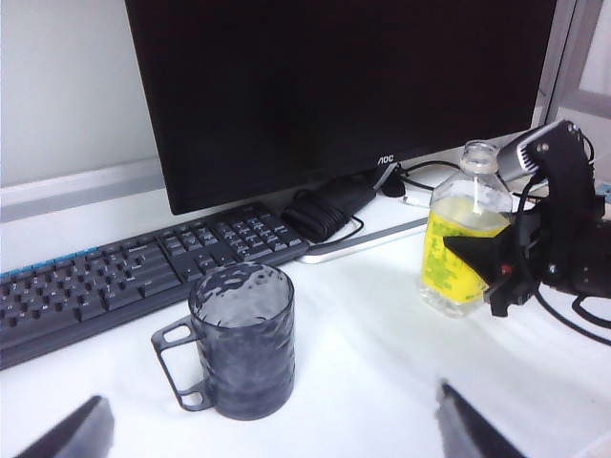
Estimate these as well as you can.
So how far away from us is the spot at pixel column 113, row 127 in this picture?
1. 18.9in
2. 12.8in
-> 1. 18.9in
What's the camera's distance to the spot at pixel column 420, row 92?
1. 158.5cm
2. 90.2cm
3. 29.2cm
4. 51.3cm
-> 4. 51.3cm
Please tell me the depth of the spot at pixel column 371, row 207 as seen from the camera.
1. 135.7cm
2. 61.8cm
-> 2. 61.8cm
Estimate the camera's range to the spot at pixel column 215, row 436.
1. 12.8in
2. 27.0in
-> 1. 12.8in
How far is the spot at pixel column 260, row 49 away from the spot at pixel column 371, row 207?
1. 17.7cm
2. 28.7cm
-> 2. 28.7cm
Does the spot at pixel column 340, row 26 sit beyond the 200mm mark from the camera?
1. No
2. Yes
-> 2. Yes
